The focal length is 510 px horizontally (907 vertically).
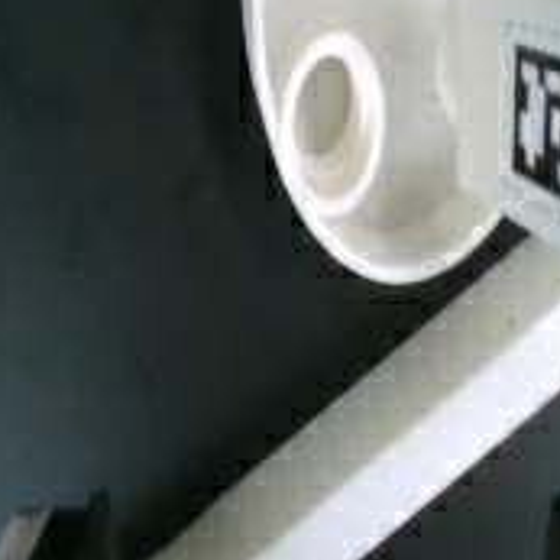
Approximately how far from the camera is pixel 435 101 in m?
0.179

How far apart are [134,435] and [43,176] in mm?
62

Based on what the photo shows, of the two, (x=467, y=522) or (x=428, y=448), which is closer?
(x=428, y=448)

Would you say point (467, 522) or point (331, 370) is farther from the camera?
point (467, 522)

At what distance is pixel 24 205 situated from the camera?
174mm

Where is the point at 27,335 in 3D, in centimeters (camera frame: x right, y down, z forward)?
(-8.8, 1.1, 18.3)

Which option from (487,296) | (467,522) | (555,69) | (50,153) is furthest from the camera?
(467,522)

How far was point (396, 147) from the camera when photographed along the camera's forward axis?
180 millimetres

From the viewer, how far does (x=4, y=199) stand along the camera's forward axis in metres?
0.172

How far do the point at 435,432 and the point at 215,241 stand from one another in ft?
0.287

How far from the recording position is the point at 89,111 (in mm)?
170

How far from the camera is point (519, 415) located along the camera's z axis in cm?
18.4

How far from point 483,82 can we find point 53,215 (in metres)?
0.140

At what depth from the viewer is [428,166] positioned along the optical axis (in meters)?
0.183

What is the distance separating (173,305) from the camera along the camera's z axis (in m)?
0.189

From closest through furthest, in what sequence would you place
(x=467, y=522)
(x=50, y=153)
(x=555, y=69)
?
1. (x=555, y=69)
2. (x=50, y=153)
3. (x=467, y=522)

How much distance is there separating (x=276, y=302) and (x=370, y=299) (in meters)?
0.037

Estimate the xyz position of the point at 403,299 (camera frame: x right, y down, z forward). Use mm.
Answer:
(49, 4, 202)

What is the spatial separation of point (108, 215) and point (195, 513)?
2.99 inches

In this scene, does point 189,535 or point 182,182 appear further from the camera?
point 189,535

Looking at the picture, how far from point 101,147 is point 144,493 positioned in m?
0.078

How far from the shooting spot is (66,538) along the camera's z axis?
0.077 m

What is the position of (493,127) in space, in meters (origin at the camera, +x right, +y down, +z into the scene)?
(0.061, -0.025, 0.145)
